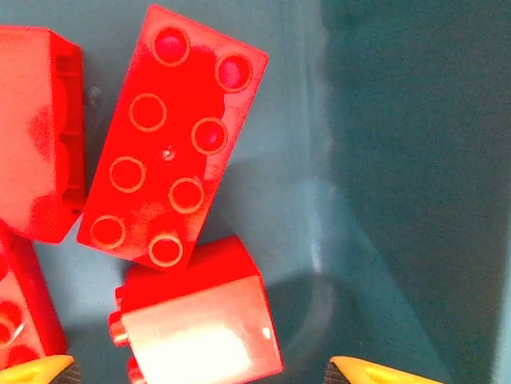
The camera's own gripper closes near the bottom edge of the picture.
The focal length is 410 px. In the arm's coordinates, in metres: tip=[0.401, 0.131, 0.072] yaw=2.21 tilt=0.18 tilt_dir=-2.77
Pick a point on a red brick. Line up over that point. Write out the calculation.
Red brick: pixel (197, 325)
Where the gripper would land: (199, 337)
Error right in the image: about 0.000 m
Error up in the image: about 0.003 m
Image right, in the arm's axes = (cos(yaw), sin(yaw)) = (cos(2.21), sin(2.21)) = (-0.597, 0.803)
Image up, in the arm's axes = (-sin(yaw), cos(yaw)) = (-0.803, -0.597)
Move = error right * image right + error up * image up = 0.000 * (-0.597, 0.803) + 0.003 * (-0.803, -0.597) = (-0.002, -0.002) m
Goal = tip + move = (0.401, 0.131) + (-0.002, -0.002) = (0.399, 0.129) m
Distance to move = sqrt((-0.002)^2 + (-0.002)^2) = 0.003 m
Lined up before moving (within 0.02 m)? 0.003 < 0.02, so yes
